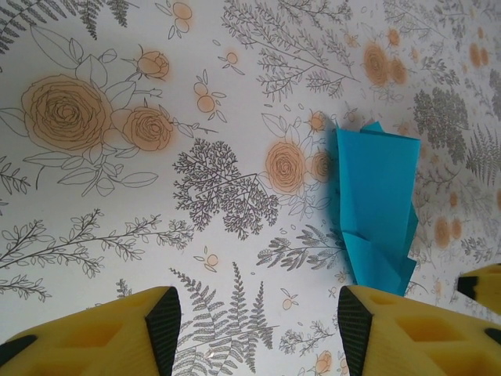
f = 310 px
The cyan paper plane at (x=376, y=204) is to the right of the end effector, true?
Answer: Yes
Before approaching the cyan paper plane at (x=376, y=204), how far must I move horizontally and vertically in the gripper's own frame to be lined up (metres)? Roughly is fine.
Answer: right 0.10; down 0.05
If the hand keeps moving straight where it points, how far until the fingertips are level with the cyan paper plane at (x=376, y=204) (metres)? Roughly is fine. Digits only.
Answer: 0.16
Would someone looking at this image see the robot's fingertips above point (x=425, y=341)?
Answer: Yes
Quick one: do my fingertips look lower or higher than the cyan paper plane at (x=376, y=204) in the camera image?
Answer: Lower
